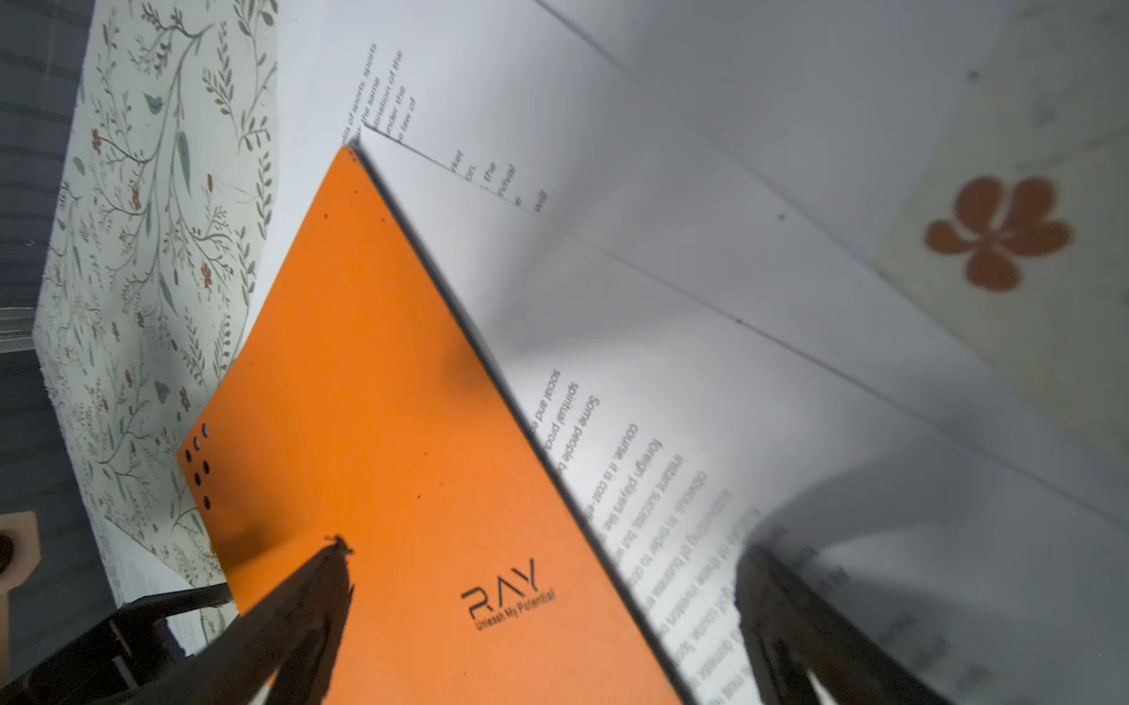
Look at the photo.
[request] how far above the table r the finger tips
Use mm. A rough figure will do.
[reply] 26 mm
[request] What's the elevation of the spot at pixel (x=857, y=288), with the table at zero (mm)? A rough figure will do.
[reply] 0 mm
